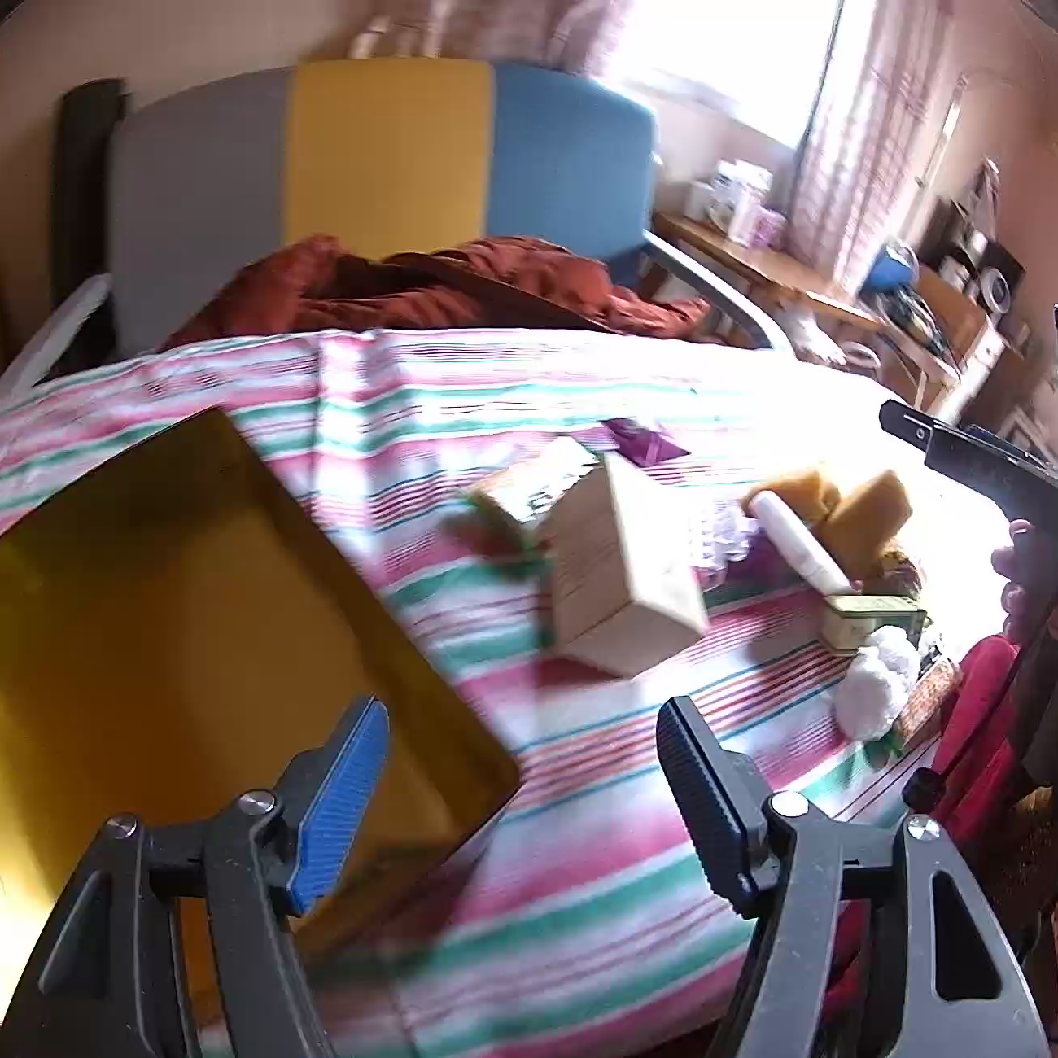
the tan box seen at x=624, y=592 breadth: 71 mm
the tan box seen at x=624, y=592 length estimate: 108 mm
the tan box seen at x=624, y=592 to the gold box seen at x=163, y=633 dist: 242 mm
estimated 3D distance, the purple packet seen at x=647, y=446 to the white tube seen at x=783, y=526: 122 mm
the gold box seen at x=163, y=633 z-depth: 223 mm
